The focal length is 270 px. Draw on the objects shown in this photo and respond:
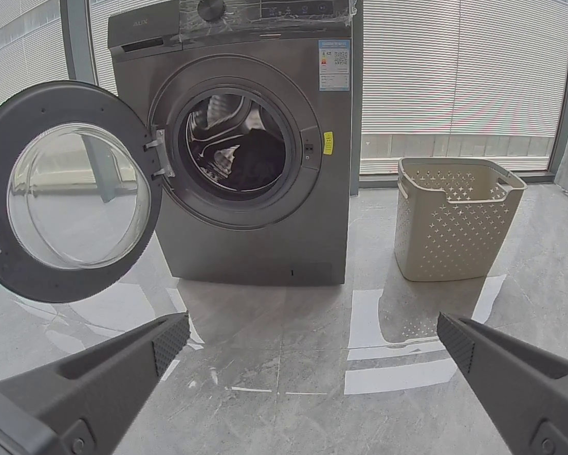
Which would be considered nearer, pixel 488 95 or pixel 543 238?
pixel 543 238

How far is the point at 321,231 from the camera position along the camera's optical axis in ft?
2.413

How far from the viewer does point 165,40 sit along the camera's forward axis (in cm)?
48.3

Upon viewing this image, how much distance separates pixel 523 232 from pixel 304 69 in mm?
1188

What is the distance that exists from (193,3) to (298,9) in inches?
9.21

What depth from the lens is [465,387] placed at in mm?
523

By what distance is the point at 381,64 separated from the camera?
1.073 meters

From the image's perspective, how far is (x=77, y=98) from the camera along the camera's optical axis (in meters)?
0.434

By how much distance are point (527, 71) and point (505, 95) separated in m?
0.216

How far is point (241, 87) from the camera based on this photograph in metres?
0.540

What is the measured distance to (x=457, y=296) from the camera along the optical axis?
2.472 ft

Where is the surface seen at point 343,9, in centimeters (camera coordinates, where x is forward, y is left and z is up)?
(41.1, -11.3, 42.9)

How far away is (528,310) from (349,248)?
2.184 ft

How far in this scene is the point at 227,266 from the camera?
856 millimetres

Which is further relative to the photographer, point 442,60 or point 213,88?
point 442,60

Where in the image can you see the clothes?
(255, 157)

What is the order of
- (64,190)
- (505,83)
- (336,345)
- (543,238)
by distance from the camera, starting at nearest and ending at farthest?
(336,345)
(543,238)
(505,83)
(64,190)

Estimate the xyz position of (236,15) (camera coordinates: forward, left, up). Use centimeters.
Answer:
(44.2, 10.9, 42.9)
